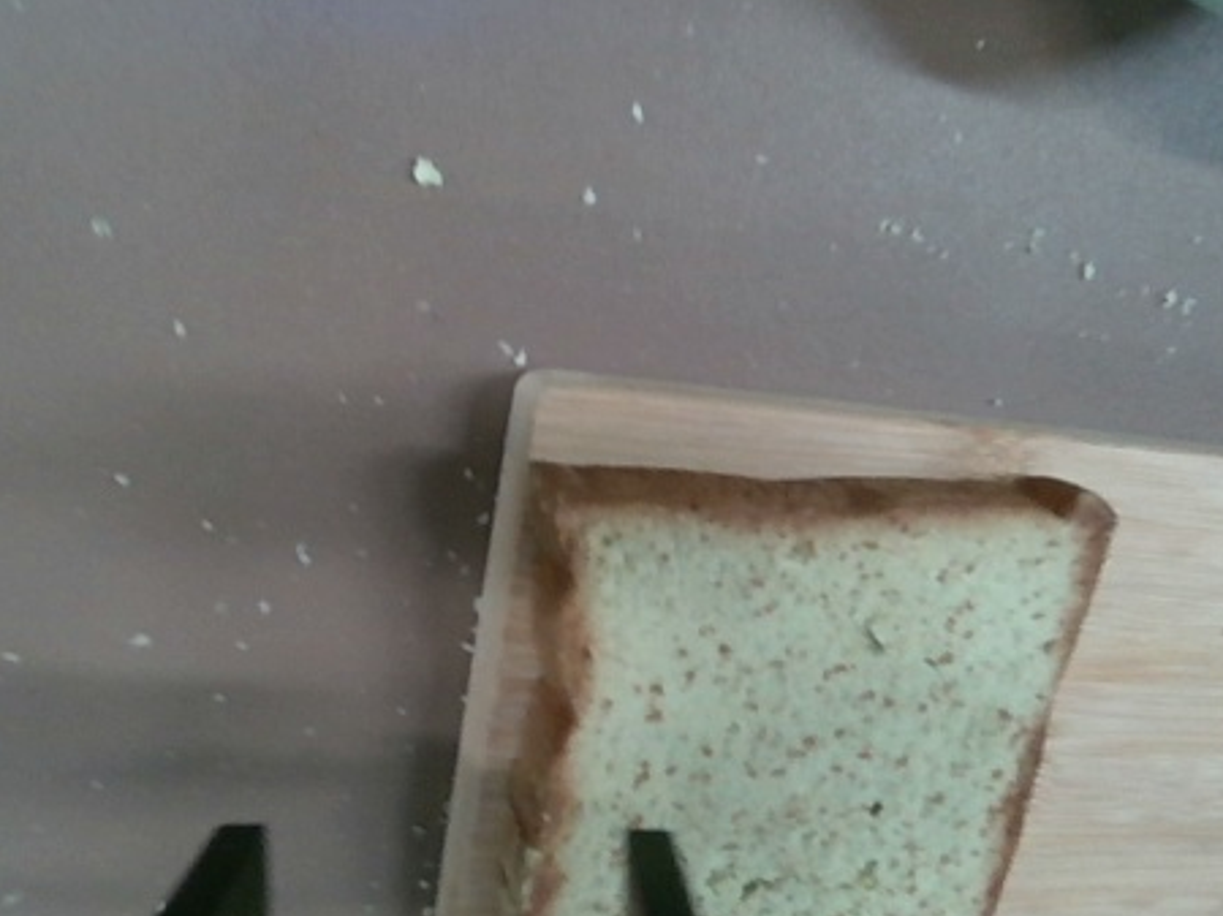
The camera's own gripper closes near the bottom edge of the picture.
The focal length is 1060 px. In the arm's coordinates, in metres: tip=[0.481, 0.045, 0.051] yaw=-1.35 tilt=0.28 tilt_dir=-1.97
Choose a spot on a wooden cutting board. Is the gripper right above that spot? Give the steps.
Wooden cutting board: at (1167, 659)
Where the gripper would land: (402, 717)
Error right in the picture ≈ 0.176 m
Error up in the picture ≈ -0.001 m
Picture right, in the arm's axes = (cos(yaw), sin(yaw)) = (cos(-1.35), sin(-1.35)) = (0.219, -0.976)
Picture up, in the arm's axes = (-sin(yaw), cos(yaw)) = (0.976, 0.219)
Move = error right * picture right + error up * picture up = 0.176 * (0.219, -0.976) + (-0.001) * (0.976, 0.219) = (0.038, -0.172) m
New position = tip + move = (0.481, 0.045) + (0.038, -0.172) = (0.519, -0.127) m
Length of the move = sqrt(0.038^2 + (-0.172)^2) = 0.176 m
Lined up (within 0.02 m)? 0.176 >= 0.02, so no
